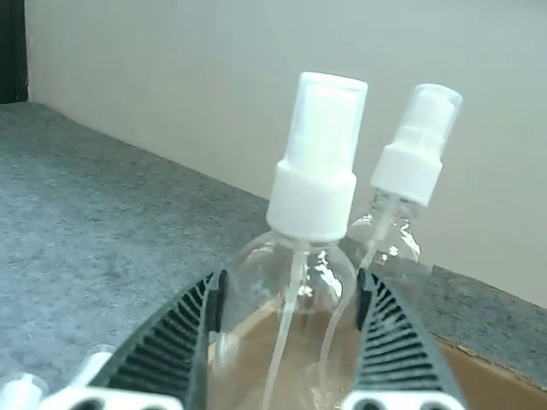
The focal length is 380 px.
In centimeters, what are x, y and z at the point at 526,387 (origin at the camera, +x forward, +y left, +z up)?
(15.9, -10.1, -7.5)

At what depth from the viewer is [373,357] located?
0.087m

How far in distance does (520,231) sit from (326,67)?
0.673ft

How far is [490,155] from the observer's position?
0.958 ft

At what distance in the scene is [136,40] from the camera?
1.431 feet

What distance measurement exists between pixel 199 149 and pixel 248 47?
4.85 inches

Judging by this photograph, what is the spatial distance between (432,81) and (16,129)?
0.451 meters

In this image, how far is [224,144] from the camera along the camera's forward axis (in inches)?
16.27

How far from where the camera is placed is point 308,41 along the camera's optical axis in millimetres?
339

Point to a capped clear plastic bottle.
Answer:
(298, 231)

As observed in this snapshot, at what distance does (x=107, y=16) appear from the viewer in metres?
0.449

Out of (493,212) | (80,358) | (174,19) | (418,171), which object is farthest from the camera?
(174,19)

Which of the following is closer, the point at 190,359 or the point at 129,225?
the point at 190,359

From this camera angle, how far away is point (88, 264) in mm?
244

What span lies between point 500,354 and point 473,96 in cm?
18.0

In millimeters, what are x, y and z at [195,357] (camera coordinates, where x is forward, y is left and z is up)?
(91, 21, -36)

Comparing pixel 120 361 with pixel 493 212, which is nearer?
pixel 120 361

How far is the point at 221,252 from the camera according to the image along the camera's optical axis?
287mm
